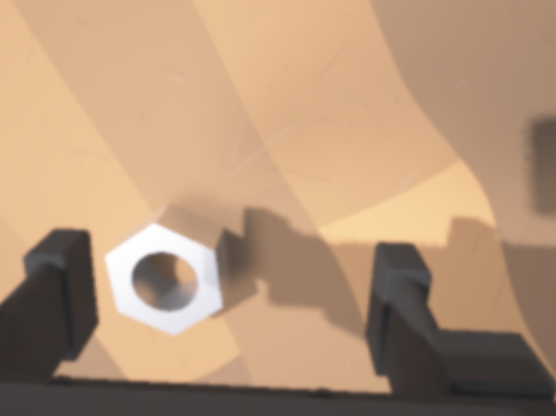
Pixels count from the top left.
d(the nut at (x=164, y=293), point (x=244, y=383)): 5.8 centimeters.
distance camera to the nut at (x=164, y=293): 18.4 centimeters.
range point (x=329, y=206) to point (x=198, y=313): 6.2 centimeters.
